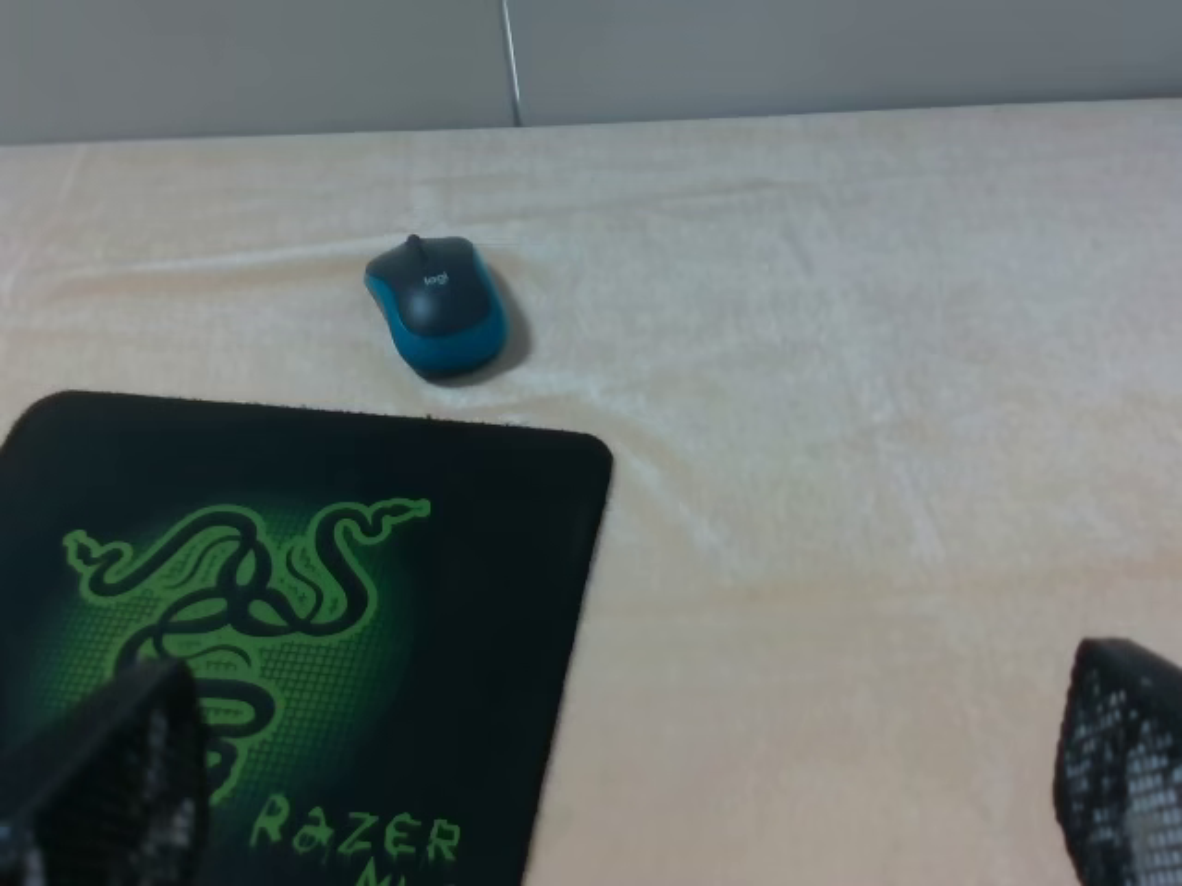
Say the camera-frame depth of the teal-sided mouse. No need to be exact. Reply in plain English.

From the lens, the teal-sided mouse is about 0.51 meters away.

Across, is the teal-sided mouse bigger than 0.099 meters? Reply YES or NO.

NO

